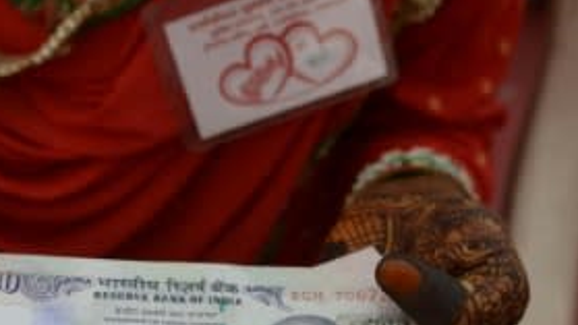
Q: nearer the camera? point x=75, y=323 or point x=400, y=116
A: Looking at point x=75, y=323 and point x=400, y=116, the camera sits closer to point x=75, y=323.
Q: What's the distance from my viewpoint to the name badge @ x=272, y=44?
A: The name badge @ x=272, y=44 has a depth from the camera of 52.1 centimeters.
Q: Find the depth of point x=81, y=121.
A: Measured from the camera, point x=81, y=121 is 53.0 centimeters away.
Q: Where along the depth axis is point x=253, y=11, counting from the camera?
A: The scene depth at point x=253, y=11 is 51.3 centimeters.
Q: Please give distance of the name badge @ x=272, y=44 from point x=81, y=121.
A: From the name badge @ x=272, y=44 to point x=81, y=121 it is 7.5 centimeters.
Q: Give me the direct distance from point x=253, y=11 to point x=400, y=116.
A: Point x=400, y=116 lies at a distance from point x=253, y=11 of about 9.6 centimeters.
